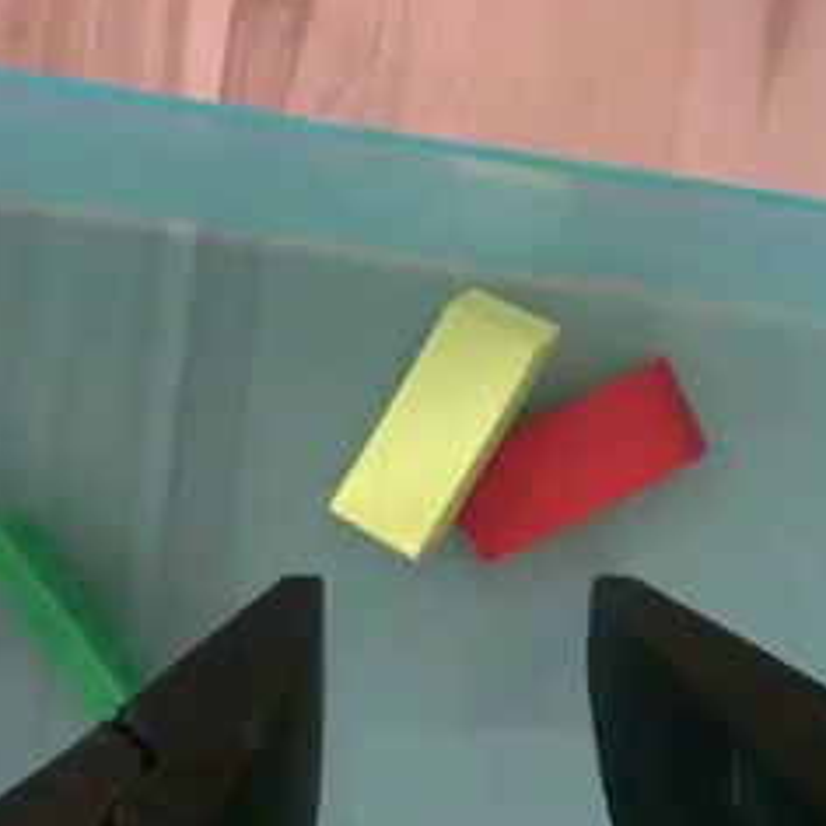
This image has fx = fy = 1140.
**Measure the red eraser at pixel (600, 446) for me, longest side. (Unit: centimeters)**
4.9 centimetres

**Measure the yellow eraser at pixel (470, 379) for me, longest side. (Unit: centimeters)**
5.0 centimetres

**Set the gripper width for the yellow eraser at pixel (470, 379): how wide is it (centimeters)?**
2.1 centimetres

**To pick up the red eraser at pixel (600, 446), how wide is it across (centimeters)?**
2.1 centimetres

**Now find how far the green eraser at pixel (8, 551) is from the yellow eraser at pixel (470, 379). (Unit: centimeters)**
8.7 centimetres

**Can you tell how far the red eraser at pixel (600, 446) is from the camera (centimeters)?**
21.6 centimetres

